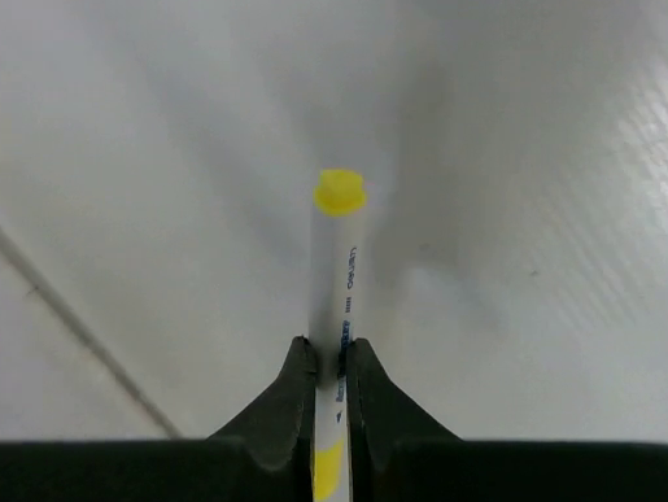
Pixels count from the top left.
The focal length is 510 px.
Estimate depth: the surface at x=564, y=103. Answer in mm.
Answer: 133 millimeters from the camera.
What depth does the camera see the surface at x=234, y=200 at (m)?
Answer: The camera is 0.184 meters from the surface at x=234, y=200.
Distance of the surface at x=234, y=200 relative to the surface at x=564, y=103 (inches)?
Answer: Close to 4.3 inches.
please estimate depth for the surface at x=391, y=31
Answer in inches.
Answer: Estimated at 5.6 inches.
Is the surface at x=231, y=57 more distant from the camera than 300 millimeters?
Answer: No
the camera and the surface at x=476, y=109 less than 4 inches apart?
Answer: No
